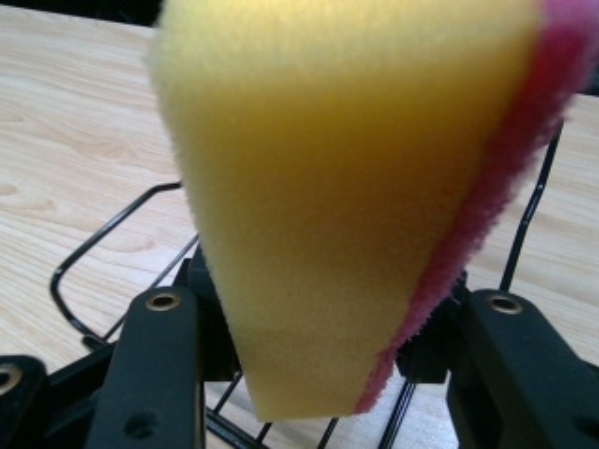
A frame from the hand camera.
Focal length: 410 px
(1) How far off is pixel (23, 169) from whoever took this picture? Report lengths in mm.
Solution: 274mm
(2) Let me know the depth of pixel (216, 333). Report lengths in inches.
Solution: 3.0in
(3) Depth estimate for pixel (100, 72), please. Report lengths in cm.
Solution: 36.0cm
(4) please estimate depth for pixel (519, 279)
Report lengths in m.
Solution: 0.202m
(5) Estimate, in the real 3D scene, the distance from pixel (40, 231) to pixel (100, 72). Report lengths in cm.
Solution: 19.2cm
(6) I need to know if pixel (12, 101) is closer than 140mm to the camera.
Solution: No
